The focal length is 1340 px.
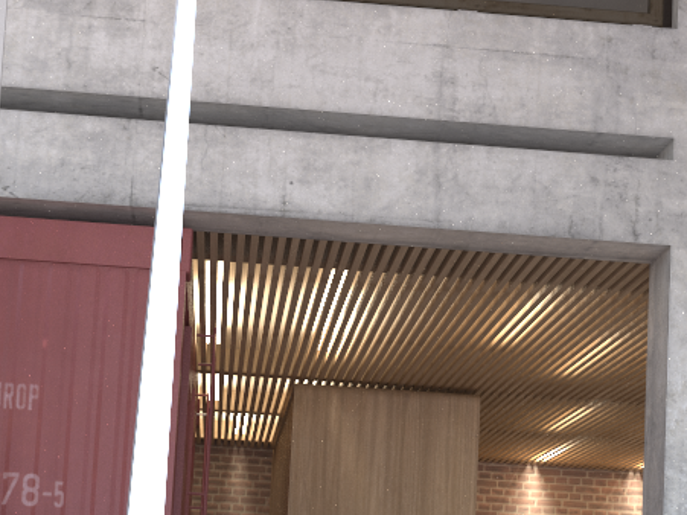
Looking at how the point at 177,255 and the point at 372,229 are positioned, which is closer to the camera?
the point at 177,255

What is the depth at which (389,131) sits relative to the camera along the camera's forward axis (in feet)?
23.6

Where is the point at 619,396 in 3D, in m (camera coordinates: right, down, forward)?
(2.20, 1.11, 10.71)

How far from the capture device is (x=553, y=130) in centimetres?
708

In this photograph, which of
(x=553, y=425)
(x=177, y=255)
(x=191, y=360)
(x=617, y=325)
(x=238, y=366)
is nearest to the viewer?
(x=177, y=255)

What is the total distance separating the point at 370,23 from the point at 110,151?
1.47 meters

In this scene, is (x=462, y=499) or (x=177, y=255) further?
(x=462, y=499)

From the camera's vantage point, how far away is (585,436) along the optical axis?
41.3 ft

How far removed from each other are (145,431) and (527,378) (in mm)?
7927

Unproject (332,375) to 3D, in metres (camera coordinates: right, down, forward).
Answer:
(-0.08, 0.91, 10.44)

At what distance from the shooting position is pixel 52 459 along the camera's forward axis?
6.46m

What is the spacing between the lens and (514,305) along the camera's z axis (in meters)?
8.34

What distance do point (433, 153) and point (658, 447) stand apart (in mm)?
1864

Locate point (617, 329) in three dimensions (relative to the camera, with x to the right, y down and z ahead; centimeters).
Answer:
(175, 47, 865)

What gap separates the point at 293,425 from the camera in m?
10.4

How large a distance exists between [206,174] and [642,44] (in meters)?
2.33

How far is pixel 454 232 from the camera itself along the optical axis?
22.6 feet

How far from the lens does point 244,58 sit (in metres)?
7.00

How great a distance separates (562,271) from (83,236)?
2.61 meters

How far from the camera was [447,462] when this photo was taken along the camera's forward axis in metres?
10.5

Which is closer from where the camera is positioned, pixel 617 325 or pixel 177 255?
pixel 177 255

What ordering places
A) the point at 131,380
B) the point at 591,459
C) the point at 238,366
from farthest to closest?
the point at 591,459 → the point at 238,366 → the point at 131,380

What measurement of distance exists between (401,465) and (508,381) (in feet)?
3.44
